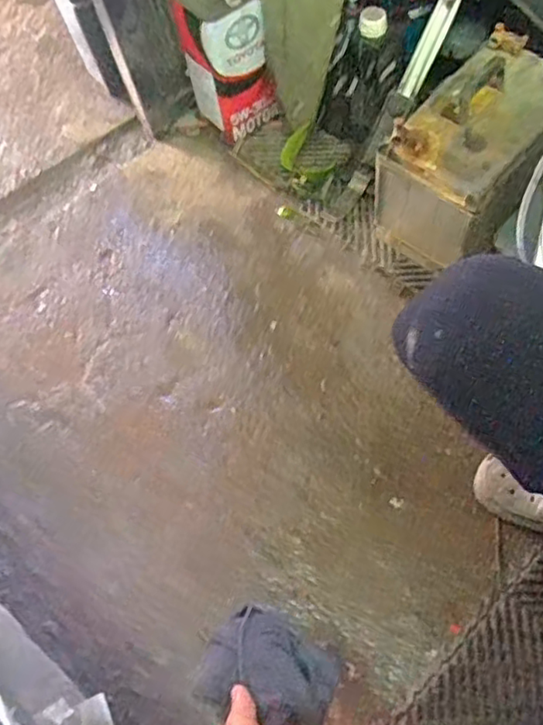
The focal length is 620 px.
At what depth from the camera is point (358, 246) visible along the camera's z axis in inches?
39.38

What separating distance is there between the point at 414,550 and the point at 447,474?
114 mm

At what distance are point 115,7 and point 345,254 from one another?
487 millimetres

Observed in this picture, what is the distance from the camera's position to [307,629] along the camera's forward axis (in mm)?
774

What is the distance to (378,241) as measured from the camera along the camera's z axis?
0.989 meters

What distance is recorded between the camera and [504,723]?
0.674 m

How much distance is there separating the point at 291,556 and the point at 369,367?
0.293m

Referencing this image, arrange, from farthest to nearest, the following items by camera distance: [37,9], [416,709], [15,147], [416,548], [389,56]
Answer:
[37,9], [15,147], [389,56], [416,548], [416,709]

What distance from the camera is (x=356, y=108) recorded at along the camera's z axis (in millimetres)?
1013

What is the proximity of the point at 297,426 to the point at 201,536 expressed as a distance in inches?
7.77

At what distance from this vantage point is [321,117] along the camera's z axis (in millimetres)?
1049

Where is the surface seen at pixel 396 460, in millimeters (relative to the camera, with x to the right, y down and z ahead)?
(180, 139, 858)

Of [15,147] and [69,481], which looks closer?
[69,481]

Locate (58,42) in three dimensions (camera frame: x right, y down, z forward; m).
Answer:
(-0.390, -0.606, 1.272)

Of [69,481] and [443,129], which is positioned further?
[69,481]

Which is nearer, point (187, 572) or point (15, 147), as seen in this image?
point (187, 572)

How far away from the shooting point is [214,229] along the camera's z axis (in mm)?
1060

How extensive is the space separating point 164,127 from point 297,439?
0.612 m

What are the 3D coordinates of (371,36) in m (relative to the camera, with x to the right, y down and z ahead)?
(0.153, -0.483, 0.917)

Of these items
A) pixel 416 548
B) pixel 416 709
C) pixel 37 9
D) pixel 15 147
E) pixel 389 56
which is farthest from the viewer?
pixel 37 9

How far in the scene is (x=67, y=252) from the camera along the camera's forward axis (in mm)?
1074

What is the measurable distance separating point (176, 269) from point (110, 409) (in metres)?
0.245

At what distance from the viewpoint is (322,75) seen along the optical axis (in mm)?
994
